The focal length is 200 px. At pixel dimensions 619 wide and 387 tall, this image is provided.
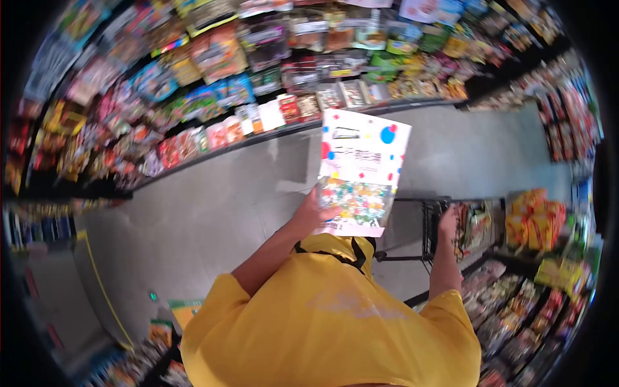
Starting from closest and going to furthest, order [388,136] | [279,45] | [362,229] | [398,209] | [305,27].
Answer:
[388,136]
[362,229]
[305,27]
[279,45]
[398,209]

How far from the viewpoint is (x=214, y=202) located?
140.5 centimetres

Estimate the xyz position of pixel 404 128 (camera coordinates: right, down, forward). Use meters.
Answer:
(0.191, -0.120, 0.342)

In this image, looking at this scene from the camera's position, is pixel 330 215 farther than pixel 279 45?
No

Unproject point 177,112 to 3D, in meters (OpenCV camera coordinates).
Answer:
(-0.739, -0.439, 0.893)

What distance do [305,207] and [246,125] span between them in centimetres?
103.6

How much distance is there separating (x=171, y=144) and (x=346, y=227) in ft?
4.512

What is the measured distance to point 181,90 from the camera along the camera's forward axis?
822mm

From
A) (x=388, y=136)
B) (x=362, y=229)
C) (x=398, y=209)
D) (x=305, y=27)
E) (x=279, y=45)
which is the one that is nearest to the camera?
(x=388, y=136)

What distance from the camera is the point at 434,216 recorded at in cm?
86.8

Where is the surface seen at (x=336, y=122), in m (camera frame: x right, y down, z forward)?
(0.054, -0.121, 0.345)

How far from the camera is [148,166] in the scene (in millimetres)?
1178

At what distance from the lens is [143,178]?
1.245 meters

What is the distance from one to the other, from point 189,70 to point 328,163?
70.9 cm

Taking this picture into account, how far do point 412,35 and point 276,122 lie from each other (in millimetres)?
965

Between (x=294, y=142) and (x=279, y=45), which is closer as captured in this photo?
(x=279, y=45)

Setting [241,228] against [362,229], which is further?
[241,228]

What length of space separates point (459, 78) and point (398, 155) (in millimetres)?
1363

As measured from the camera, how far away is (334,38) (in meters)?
0.607

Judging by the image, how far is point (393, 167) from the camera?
36.6 centimetres

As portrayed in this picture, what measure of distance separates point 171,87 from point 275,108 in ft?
2.221

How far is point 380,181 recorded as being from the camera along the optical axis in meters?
0.370

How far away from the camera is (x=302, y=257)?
16.63 inches
